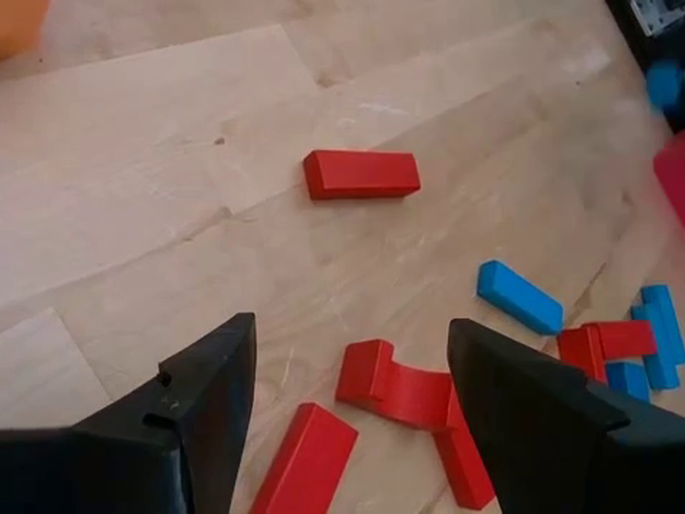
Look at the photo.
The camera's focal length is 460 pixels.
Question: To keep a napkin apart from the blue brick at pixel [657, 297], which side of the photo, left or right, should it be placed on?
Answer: Left

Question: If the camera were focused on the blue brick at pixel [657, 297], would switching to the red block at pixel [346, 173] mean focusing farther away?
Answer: No

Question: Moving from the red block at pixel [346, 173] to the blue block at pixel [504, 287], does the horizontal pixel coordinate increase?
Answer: Yes

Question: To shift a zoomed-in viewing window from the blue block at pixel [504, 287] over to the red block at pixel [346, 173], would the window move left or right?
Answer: Left

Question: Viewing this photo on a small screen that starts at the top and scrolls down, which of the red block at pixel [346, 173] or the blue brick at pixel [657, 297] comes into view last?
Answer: The blue brick

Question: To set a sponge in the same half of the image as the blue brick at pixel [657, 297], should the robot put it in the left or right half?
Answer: Right

